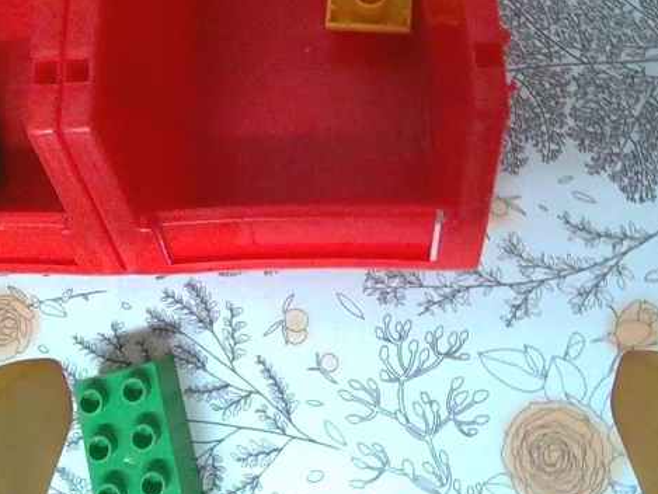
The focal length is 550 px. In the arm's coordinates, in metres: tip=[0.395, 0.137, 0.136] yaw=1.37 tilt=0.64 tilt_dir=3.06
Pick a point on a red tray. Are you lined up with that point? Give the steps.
Red tray: pixel (208, 129)
Where the gripper would land if lowered vertically: (365, 329)
Gap right in the picture ~ -0.062 m
Gap up in the picture ~ 0.079 m
Picture right, in the arm's axes = (cos(yaw), sin(yaw)) = (cos(1.37), sin(1.37)) = (0.199, 0.980)
Picture up, in the arm's axes = (-sin(yaw), cos(yaw)) = (-0.980, 0.199)
Move = gap right * picture right + gap up * picture up = -0.062 * (0.199, 0.980) + 0.079 * (-0.980, 0.199) = (-0.090, -0.045) m
New position = tip + move = (0.395, 0.137) + (-0.090, -0.045) = (0.305, 0.092) m
Length of the move = sqrt((-0.090)**2 + (-0.045)**2) = 0.101 m
Lined up (within 0.02 m)? 0.101 >= 0.02, so no
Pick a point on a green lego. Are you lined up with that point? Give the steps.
Green lego: pixel (132, 417)
Where the gripper would land if lowered vertically: (365, 329)
Gap right in the picture ~ -0.082 m
Gap up in the picture ~ -0.029 m
Picture right, in the arm's axes = (cos(yaw), sin(yaw)) = (cos(1.37), sin(1.37)) = (0.199, 0.980)
Picture up, in the arm's axes = (-sin(yaw), cos(yaw)) = (-0.980, 0.199)
Move = gap right * picture right + gap up * picture up = -0.082 * (0.199, 0.980) + (-0.029) * (-0.980, 0.199) = (0.012, -0.086) m
New position = tip + move = (0.395, 0.137) + (0.012, -0.086) = (0.407, 0.051) m
Length of the move = sqrt(0.012**2 + (-0.086)**2) = 0.087 m
Lined up (within 0.02 m)? 0.087 >= 0.02, so no
